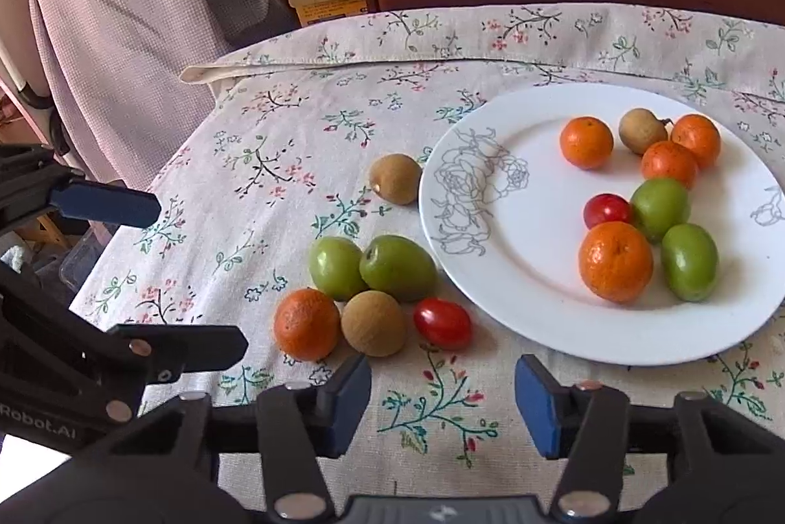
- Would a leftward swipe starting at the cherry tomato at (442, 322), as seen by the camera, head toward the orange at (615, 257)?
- No.
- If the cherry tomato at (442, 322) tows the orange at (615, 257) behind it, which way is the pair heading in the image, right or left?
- Left.
